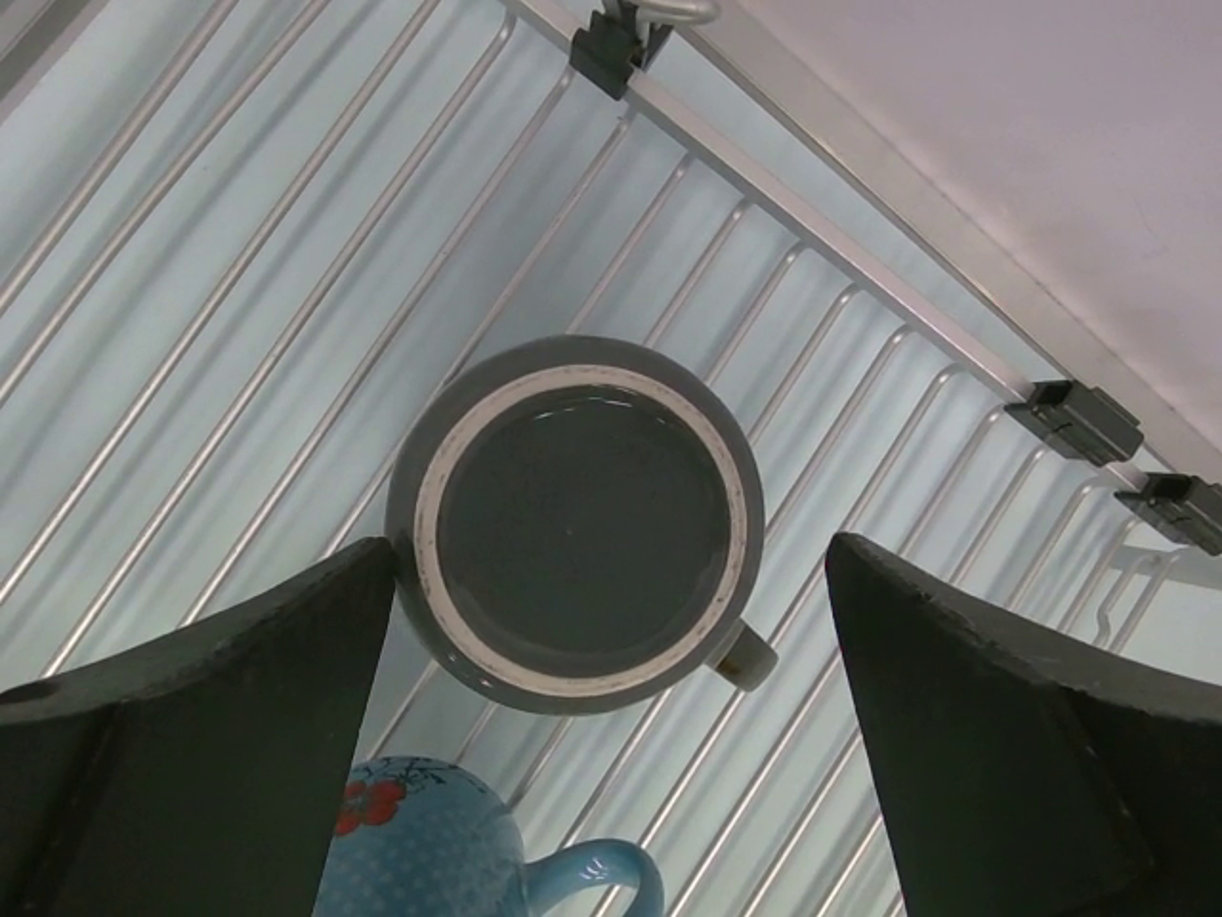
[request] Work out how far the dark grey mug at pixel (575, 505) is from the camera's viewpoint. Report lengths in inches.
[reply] Somewhere near 6.3 in.
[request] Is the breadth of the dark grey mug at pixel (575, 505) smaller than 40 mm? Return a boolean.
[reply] false
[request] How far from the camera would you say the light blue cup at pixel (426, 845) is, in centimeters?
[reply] 20.0 cm or so.
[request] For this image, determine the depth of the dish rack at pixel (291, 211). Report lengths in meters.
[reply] Somewhere near 0.265 m.
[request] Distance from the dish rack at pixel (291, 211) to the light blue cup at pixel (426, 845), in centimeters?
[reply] 21.4 cm or so.
